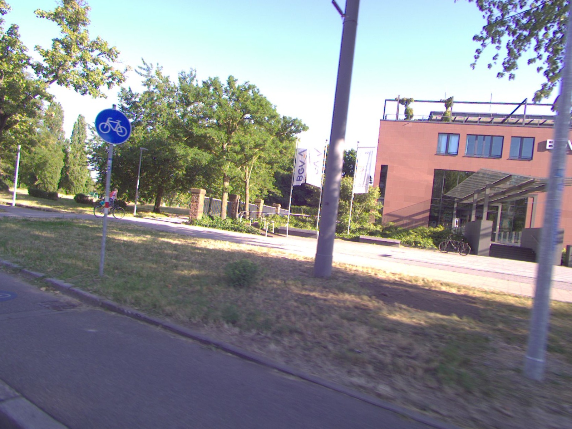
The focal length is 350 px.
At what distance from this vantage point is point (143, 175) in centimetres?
3306

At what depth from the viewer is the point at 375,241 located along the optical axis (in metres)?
22.1

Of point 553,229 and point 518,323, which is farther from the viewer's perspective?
point 518,323

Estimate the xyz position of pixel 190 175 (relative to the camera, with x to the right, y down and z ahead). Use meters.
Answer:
(-7.45, -2.95, 28.04)

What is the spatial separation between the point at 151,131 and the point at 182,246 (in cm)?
2102

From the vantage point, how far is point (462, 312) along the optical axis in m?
6.07

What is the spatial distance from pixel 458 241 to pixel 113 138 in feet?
80.4

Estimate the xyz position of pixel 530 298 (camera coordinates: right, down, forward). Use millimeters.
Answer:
(5766, 1908, 8081)

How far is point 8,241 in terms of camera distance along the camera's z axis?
30.3 feet

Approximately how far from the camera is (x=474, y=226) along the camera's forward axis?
1018 inches

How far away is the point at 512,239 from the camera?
1196 inches

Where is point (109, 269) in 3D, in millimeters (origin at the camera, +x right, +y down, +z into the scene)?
(-3446, 1044, 7002)

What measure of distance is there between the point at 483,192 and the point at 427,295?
79.6 ft

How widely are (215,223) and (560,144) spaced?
20.0 m

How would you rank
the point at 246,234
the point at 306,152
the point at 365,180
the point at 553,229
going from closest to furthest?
the point at 553,229 → the point at 246,234 → the point at 365,180 → the point at 306,152

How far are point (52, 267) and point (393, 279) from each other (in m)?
7.60

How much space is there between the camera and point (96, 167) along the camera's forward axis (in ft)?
84.1

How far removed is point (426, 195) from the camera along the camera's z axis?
37.5m

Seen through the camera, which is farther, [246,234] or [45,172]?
[45,172]

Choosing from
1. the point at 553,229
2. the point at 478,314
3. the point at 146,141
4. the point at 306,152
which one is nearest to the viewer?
the point at 553,229

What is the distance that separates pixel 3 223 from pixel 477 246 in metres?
26.1

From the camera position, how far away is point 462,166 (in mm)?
36594

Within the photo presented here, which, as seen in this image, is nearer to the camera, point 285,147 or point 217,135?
point 217,135
